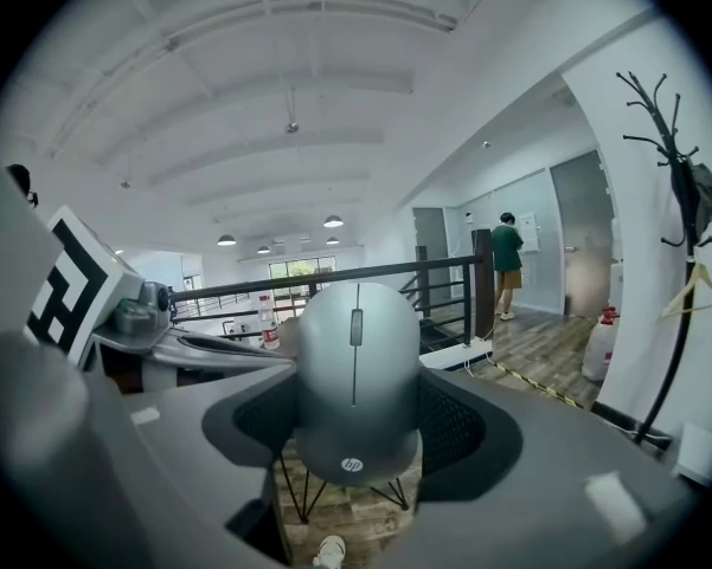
Q1. Which is further off, the surface at x=270, y=202 or the surface at x=243, y=187? Use a full sentence.
A1. From the camera's viewpoint, the farther of the surface at x=270, y=202 and the surface at x=243, y=187 is the surface at x=270, y=202.

Q2. Let me know the depth of the surface at x=338, y=162. [feet] Use a full sentence.
A2. Relative to the camera, the surface at x=338, y=162 sits at a depth of 12.7 feet.

Q3. What's the depth to the surface at x=281, y=198? [feet] Use a full sentence.
A3. From where the picture was taken, the surface at x=281, y=198 is about 16.6 feet away.

